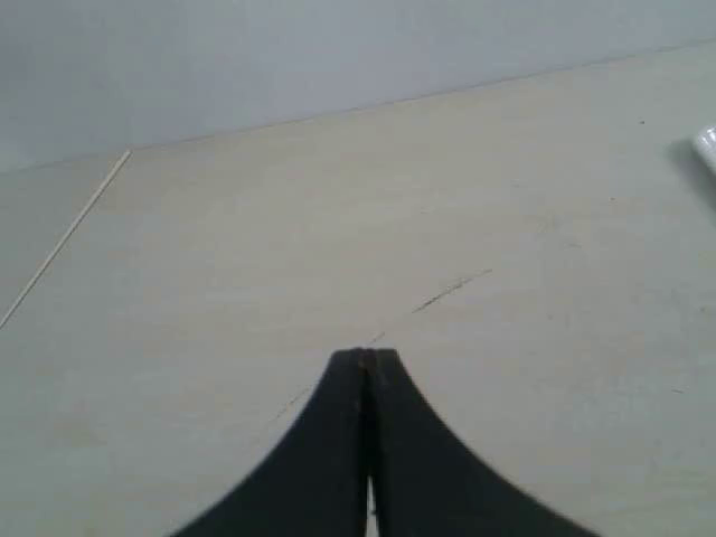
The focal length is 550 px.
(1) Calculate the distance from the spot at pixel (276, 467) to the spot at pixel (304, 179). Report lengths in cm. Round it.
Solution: 49 cm
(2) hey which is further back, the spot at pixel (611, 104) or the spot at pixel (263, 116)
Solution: the spot at pixel (263, 116)
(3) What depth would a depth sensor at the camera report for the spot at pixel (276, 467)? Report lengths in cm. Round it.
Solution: 7 cm
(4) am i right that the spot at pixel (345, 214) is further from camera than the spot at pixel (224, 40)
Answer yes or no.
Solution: no
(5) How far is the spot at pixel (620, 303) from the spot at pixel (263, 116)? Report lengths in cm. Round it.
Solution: 47 cm
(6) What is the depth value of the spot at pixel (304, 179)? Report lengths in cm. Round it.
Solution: 55 cm
